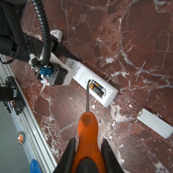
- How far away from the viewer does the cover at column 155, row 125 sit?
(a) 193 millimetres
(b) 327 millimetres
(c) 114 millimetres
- (a)
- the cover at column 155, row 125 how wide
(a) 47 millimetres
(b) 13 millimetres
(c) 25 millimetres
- (c)
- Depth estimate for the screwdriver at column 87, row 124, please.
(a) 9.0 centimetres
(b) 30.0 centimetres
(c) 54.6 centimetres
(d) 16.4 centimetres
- (a)
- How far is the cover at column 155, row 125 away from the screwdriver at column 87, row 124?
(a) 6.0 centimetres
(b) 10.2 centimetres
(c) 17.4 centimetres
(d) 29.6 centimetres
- (c)
